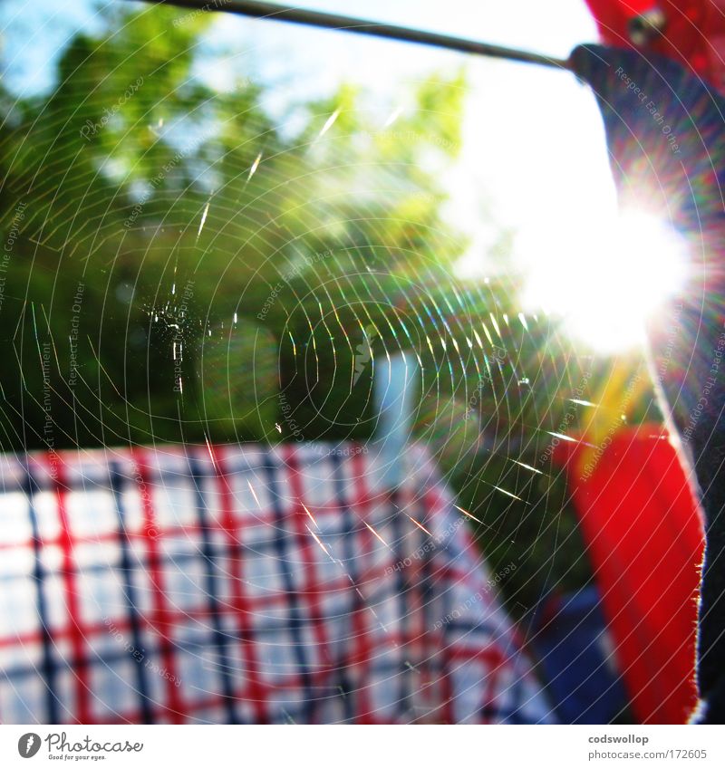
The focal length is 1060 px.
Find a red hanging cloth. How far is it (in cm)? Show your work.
Pixel: (644, 563)
Endpoints: (623, 430), (671, 721)
Apparent size = sqrt((671 - 623)^2 + (721 - 430)^2) = 295 px
True size ≈ 45.0 cm
Depth = focal length * true size / apparent size = 1060 * 45.0 / 295 = 161.7 cm
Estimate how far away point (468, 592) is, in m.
1.807
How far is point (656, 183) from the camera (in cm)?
147.0
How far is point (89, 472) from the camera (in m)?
1.602
